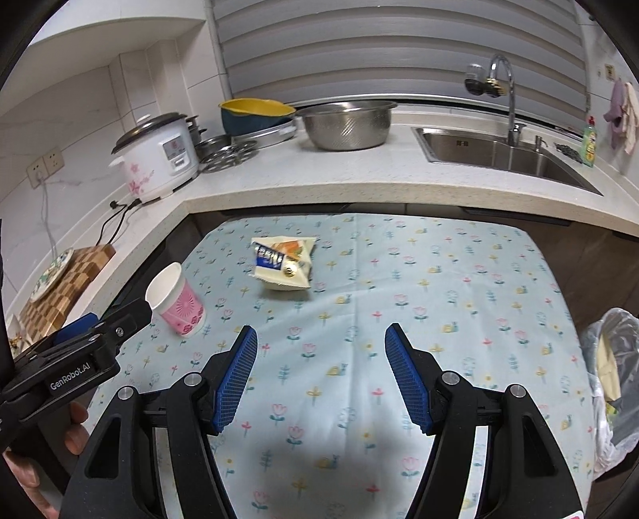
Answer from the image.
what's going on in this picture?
black grippers with blue pads reach over a table with a patterned cloth in a kitchen, with a counter running along the back.

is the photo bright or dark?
bright and evenly lit

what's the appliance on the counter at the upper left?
it's a white cooker with a dark lid and a pink floral design.

How far is it from the wrapper at x=281, y=264 over to the sink at x=498, y=155? Measure in cm.
86.8

